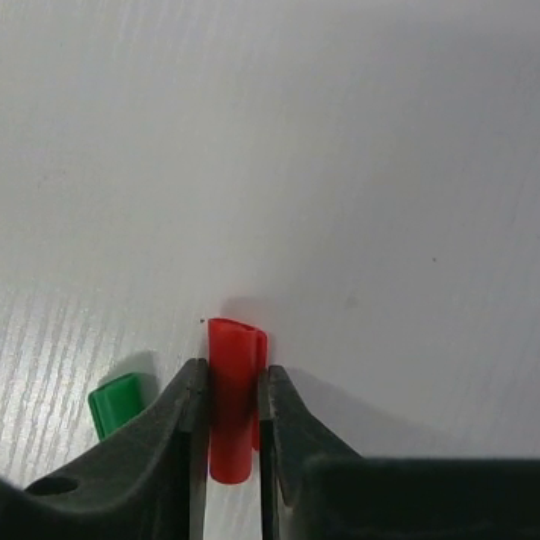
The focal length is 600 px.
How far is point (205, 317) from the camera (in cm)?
14.9
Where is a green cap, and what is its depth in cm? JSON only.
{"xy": [117, 401], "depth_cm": 14.5}
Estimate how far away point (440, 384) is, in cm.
15.4
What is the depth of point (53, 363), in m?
0.152
